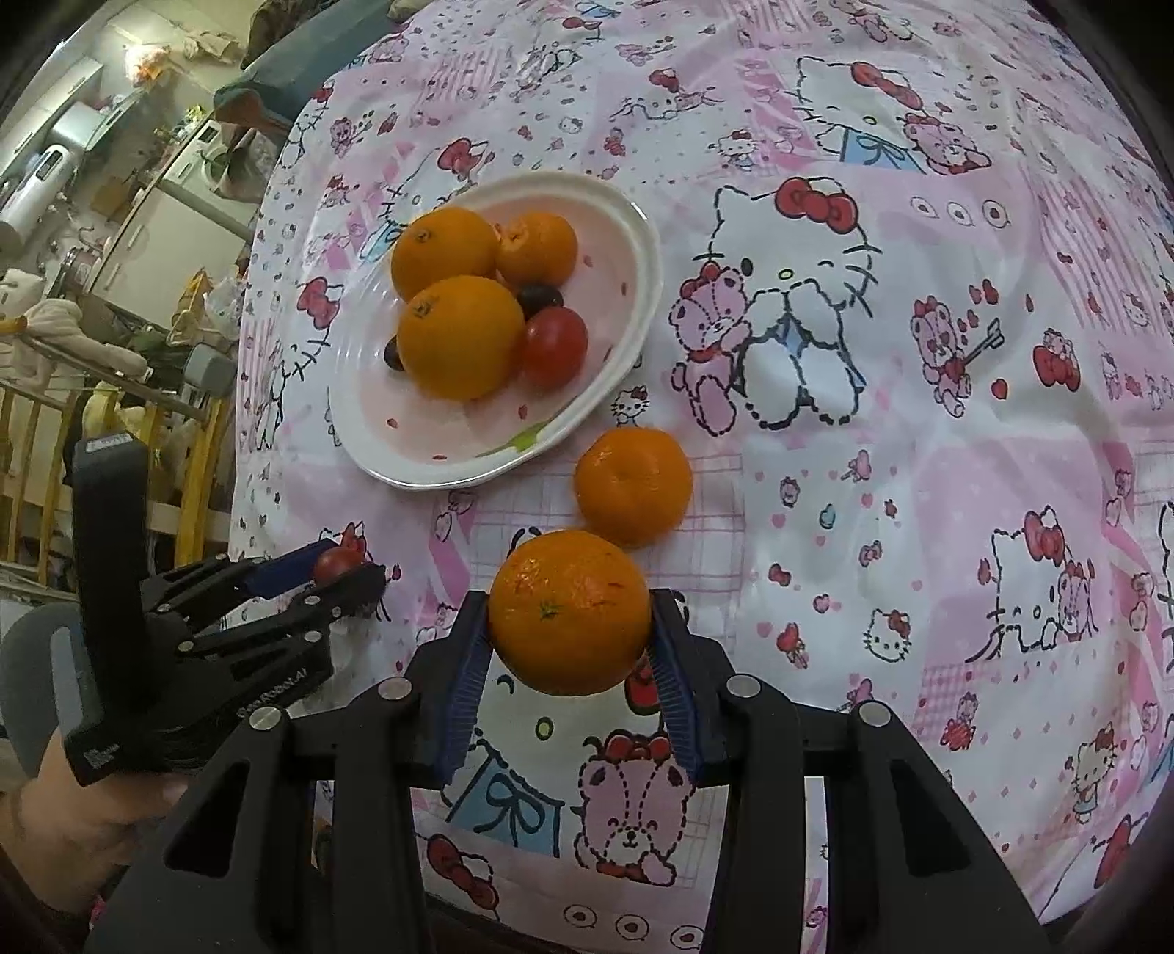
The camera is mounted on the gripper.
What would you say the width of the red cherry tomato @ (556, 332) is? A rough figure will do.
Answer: 27 millimeters
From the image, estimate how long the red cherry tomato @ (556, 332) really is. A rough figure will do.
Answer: 38 millimeters
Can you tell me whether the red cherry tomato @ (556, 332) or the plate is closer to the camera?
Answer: the red cherry tomato
